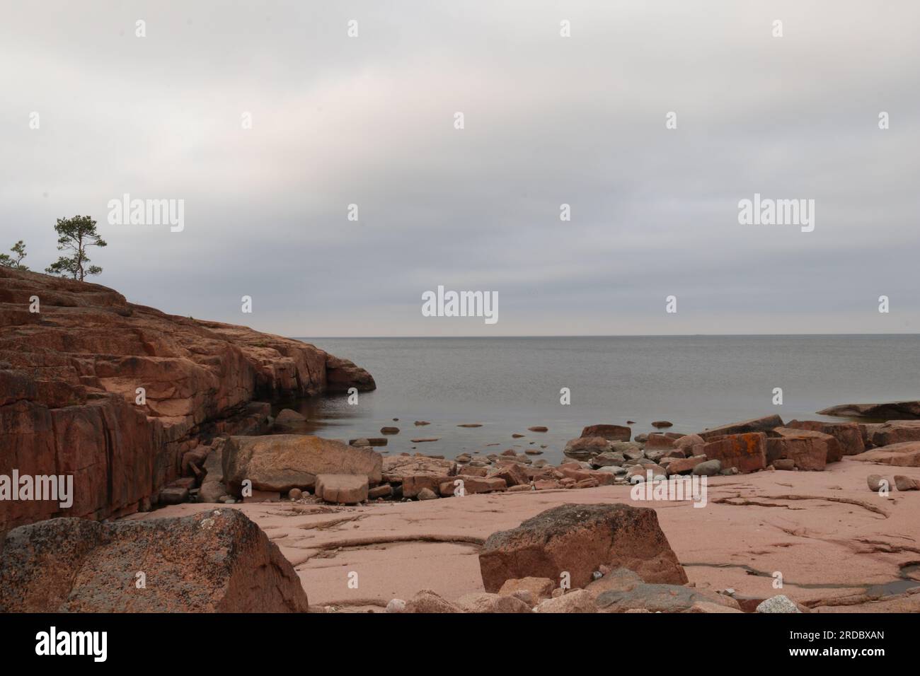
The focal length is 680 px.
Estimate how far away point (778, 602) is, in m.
4.703
